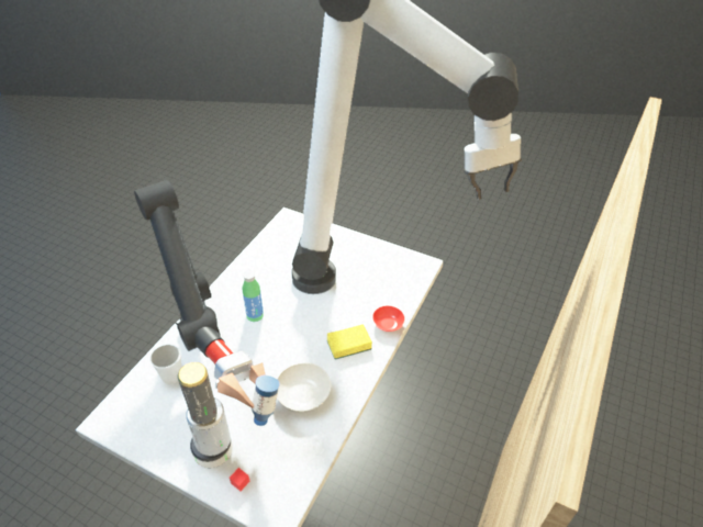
Query: The sponge at (349, 342) vs the can at (211, 433), which is nearer the lens?
Result: The can
Query: How far is the sponge at (349, 342) located from the can at (211, 433)?
Result: Approximately 41 centimeters
Query: Please tell me the depth of the block at (240, 479) as seen from the camera.
Result: Approximately 112 centimeters
